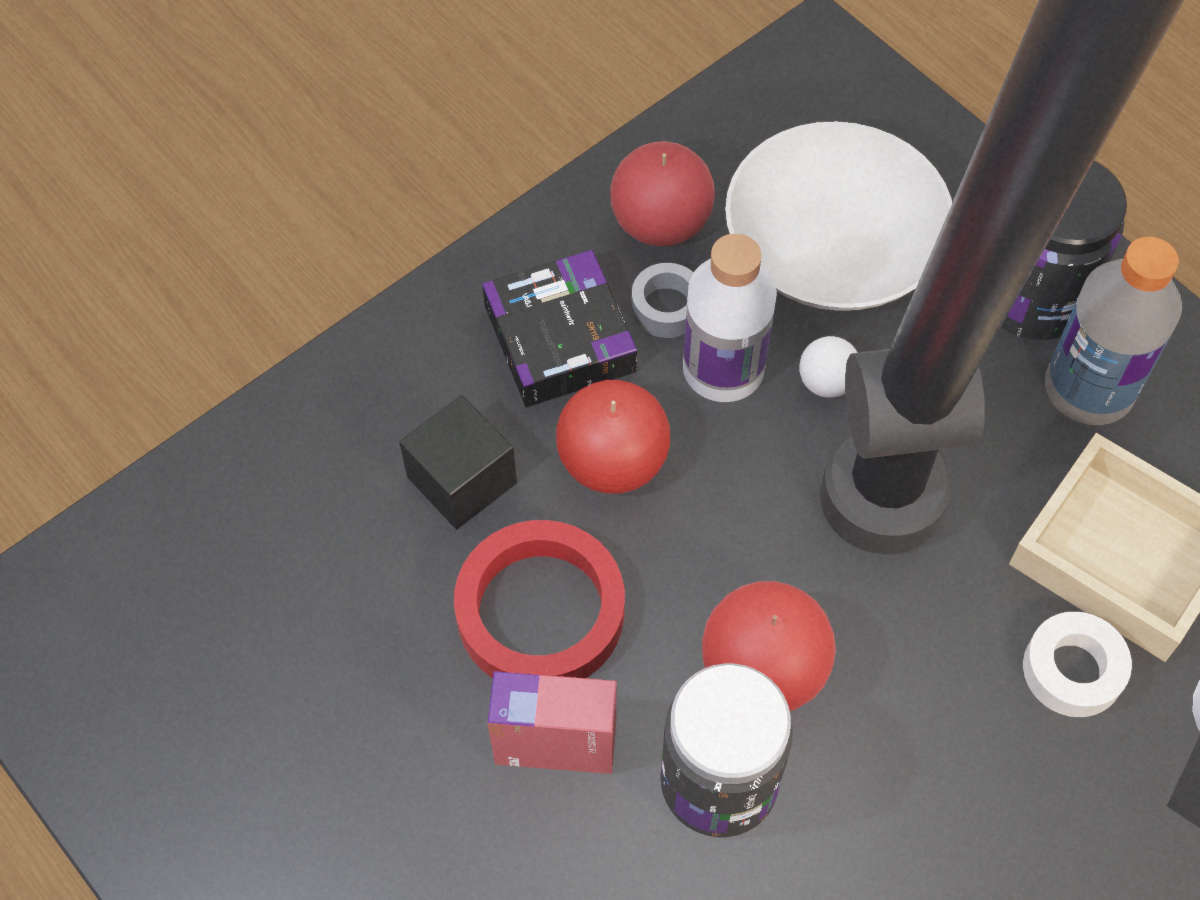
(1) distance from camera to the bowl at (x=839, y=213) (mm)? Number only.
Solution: 1198
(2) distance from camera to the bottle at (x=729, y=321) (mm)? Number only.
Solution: 1050
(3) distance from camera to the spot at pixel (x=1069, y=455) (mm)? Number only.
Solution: 1112
